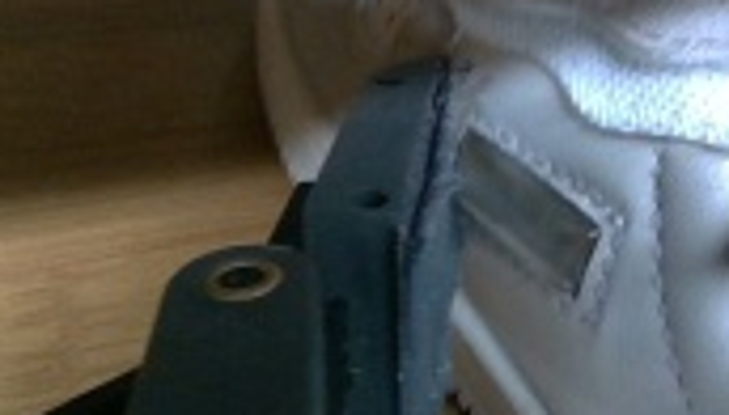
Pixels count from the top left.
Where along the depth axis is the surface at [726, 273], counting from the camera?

7.8 cm from the camera.

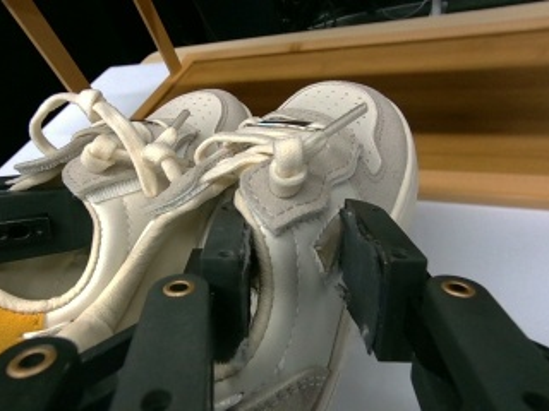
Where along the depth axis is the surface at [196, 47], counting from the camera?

52.5 cm from the camera.

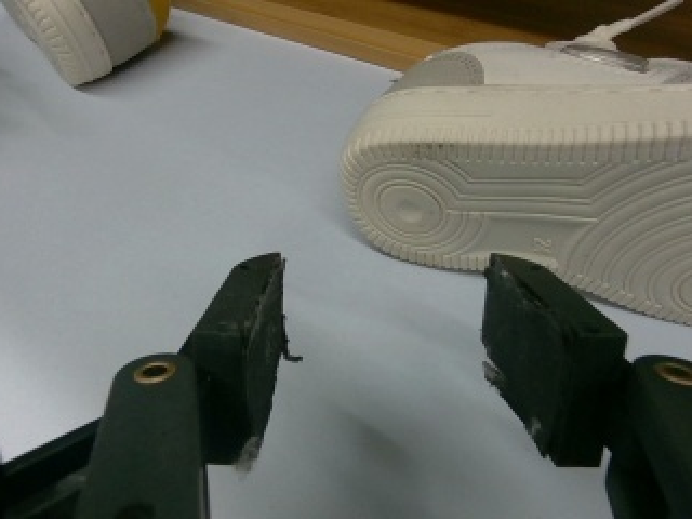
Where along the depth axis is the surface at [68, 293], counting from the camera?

17.0 cm from the camera.

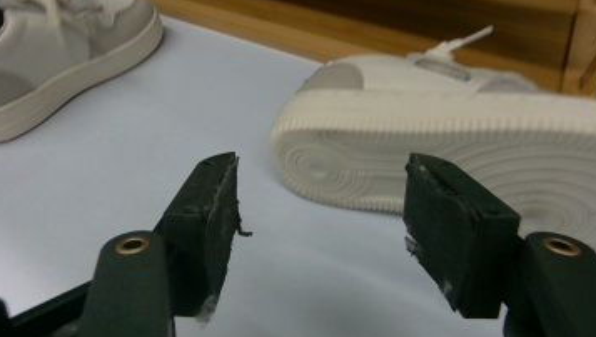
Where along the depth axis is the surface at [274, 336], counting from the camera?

14.8 cm from the camera.

